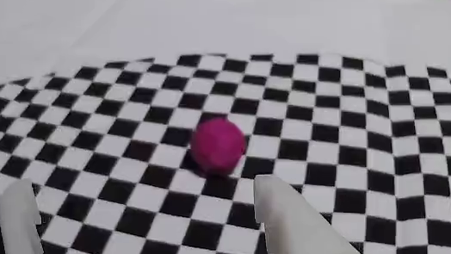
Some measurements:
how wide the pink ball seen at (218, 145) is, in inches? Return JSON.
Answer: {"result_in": 1.3}
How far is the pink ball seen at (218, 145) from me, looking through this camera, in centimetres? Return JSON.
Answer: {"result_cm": 27.7}
